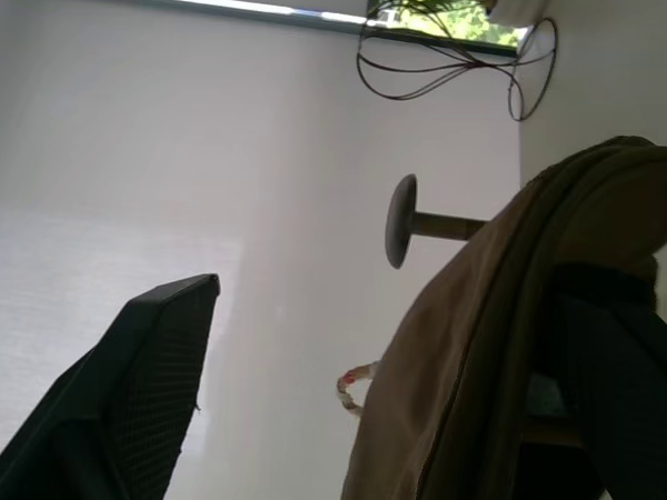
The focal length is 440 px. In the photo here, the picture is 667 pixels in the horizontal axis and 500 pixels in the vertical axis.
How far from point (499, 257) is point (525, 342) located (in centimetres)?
1.7

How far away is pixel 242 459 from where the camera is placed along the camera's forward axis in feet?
2.228

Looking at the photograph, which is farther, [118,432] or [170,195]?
[170,195]

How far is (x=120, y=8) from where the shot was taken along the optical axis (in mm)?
938

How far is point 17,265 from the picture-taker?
2.536 feet

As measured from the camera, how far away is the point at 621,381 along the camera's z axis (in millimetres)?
73

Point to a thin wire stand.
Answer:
(451, 70)

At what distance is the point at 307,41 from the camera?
0.914 meters

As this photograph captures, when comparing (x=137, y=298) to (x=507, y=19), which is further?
(x=507, y=19)

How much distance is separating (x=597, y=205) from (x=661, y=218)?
0.021m

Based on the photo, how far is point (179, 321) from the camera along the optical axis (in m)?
0.080

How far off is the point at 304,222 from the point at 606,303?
0.730m

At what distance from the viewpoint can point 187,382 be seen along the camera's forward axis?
0.084 metres

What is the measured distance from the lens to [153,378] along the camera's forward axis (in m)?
0.070

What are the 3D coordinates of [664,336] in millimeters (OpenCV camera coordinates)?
(53, 14, 71)

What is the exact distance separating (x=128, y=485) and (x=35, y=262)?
2.857ft

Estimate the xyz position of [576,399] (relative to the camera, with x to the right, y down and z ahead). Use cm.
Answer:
(4.6, 2.9, 8.3)
